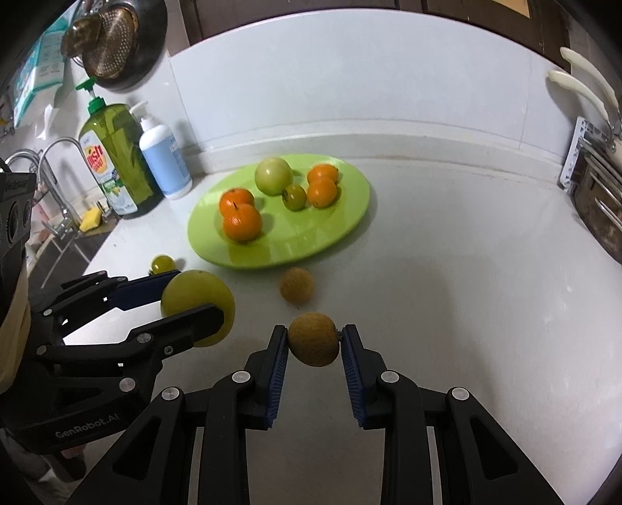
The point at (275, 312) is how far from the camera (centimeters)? 19.5 cm
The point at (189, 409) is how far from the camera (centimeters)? 6.2 cm
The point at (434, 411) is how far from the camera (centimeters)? 6.2 cm
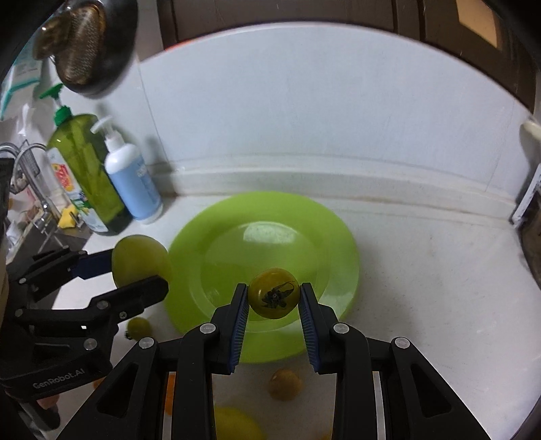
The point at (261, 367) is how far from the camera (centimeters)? 16.1 cm
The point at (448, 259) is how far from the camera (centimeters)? 21.1 cm
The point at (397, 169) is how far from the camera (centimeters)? 26.1 cm
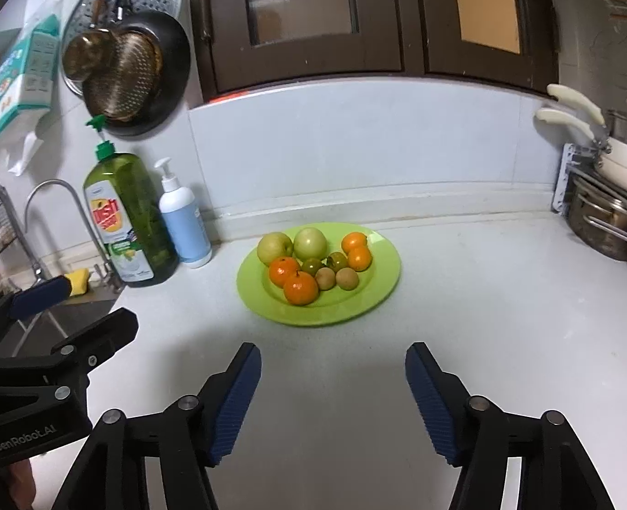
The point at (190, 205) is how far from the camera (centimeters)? 40.7 cm
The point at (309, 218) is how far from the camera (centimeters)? 49.8 cm
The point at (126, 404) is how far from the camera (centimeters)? 24.1 cm
